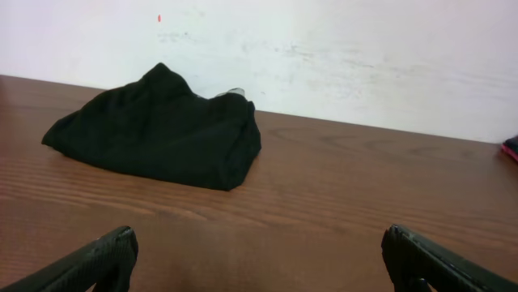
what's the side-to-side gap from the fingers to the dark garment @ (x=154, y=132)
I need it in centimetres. The TCP must translate sideways to align with the dark garment @ (x=154, y=132), by 16.8 cm left.
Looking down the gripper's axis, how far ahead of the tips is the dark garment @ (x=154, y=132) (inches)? In the gripper's forward direction, the gap from the tips to the dark garment @ (x=154, y=132) measures 12.2 in.
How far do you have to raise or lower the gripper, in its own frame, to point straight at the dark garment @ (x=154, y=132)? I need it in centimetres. The gripper's vertical error to the dark garment @ (x=154, y=132), expressed in its own frame, is 9.1 cm down.
